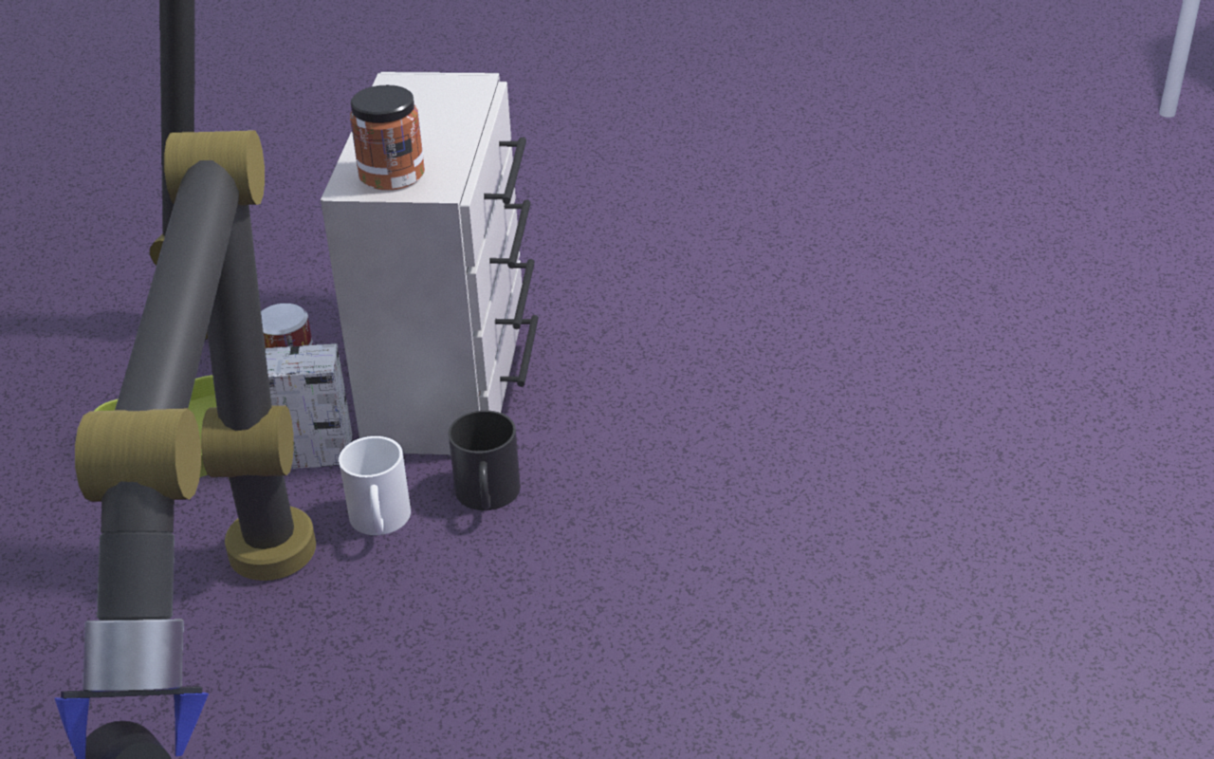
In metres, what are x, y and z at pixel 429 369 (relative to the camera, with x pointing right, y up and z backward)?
(-0.230, 0.013, -1.959)

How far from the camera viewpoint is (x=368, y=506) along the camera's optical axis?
1892 millimetres

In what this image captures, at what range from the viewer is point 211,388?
7.062ft

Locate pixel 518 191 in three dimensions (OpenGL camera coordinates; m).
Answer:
(-0.152, 0.323, -2.601)

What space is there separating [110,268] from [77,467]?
3.850ft

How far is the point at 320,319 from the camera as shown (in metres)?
2.309

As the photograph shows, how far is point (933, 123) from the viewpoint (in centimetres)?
275.1

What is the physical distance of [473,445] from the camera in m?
1.989

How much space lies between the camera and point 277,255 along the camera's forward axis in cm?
245.8

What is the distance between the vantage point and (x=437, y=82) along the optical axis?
2.065 metres

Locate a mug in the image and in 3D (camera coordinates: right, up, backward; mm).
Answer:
(486, 469), at (-151, -112, -1890)

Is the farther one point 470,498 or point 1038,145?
point 1038,145

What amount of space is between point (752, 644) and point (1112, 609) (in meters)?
0.427

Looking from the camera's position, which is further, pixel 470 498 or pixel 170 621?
pixel 470 498

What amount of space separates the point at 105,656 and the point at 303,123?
1.671m

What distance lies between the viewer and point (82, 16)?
10.648 ft

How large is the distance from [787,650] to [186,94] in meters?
1.073

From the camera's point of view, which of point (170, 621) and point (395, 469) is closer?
point (170, 621)

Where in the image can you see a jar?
(387, 137)
